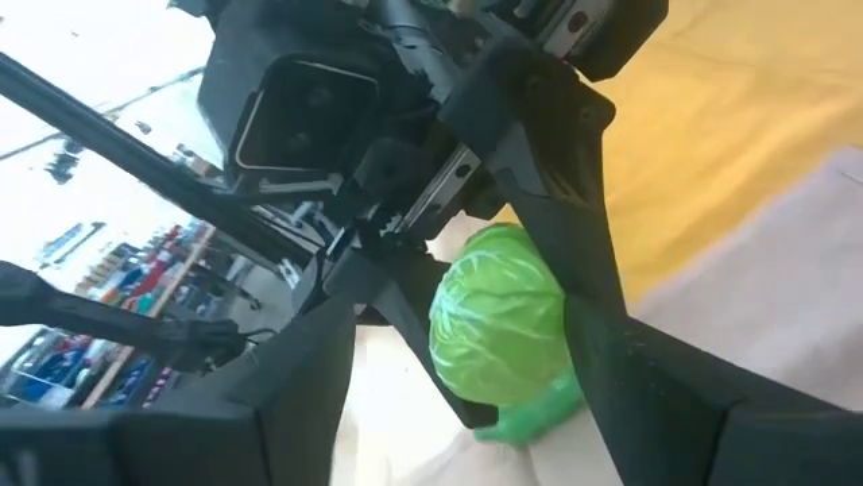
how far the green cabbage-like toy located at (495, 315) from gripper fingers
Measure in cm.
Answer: 0.9 cm
